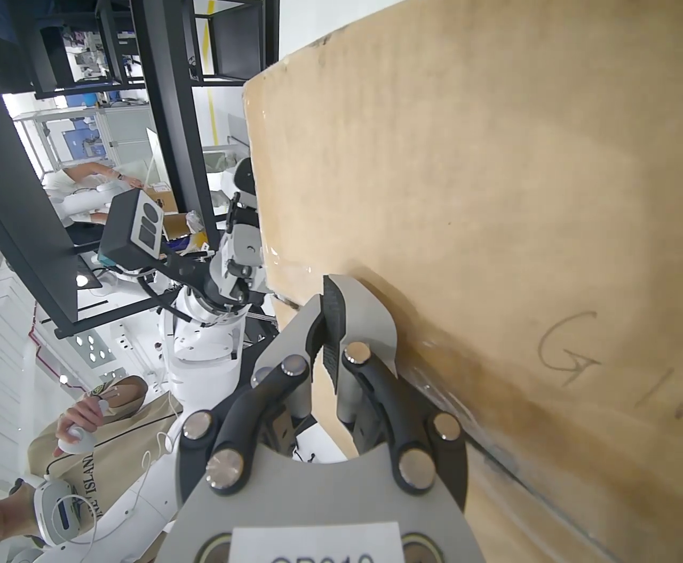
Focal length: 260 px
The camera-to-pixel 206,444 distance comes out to 64 millimeters.
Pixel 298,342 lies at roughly 96 millimeters from the camera.
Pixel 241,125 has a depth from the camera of 1573 millimeters.
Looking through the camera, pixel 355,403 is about 88 millimeters away.
